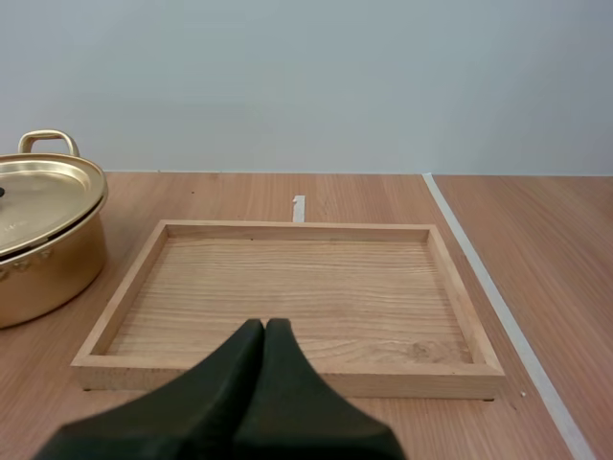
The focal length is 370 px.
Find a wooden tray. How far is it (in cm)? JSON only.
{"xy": [287, 287], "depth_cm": 29.9}
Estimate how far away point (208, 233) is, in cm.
34.8
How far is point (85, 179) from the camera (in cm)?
31.8
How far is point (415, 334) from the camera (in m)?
0.260
